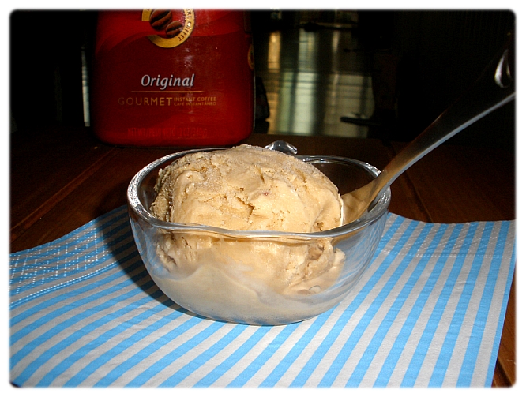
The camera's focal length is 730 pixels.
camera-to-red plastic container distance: 0.49 meters.
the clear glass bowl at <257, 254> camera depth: 0.31 meters.
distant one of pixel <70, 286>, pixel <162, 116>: Pixel <162, 116>.
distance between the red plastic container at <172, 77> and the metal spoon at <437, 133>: 0.22 meters.
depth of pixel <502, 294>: 0.35 meters.
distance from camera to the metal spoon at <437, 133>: 0.32 meters.
